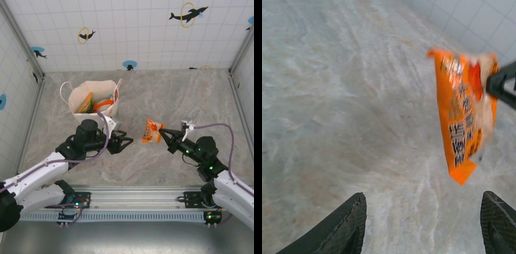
**Question:** gap between jaw tips and the packet at pixel 465,114 (inches)? Leave out the unit.
**Answer:** 3.1

